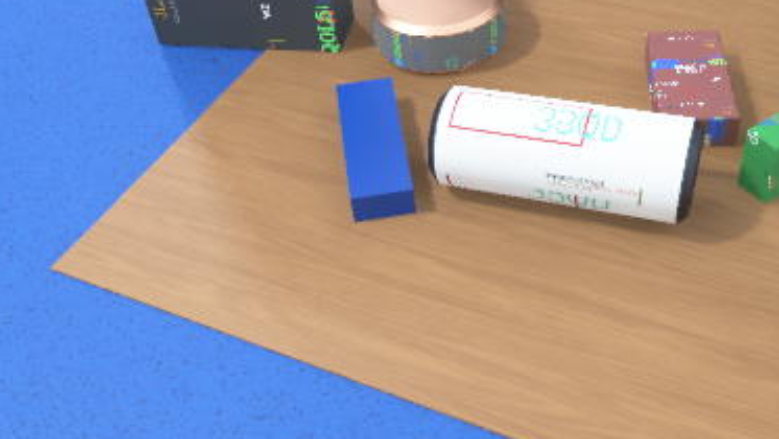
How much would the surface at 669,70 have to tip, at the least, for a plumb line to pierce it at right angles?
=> Approx. 0 degrees.
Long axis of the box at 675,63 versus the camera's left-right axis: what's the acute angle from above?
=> Approx. 85 degrees.
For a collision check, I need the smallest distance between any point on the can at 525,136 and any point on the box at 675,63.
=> Approx. 2.0 centimetres.
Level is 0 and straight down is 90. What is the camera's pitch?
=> Approx. 44 degrees.
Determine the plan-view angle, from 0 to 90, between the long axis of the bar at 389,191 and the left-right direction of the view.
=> Approx. 84 degrees.
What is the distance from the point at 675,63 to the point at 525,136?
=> Approx. 13.2 centimetres.
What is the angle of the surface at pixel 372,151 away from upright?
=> Approx. 90 degrees.
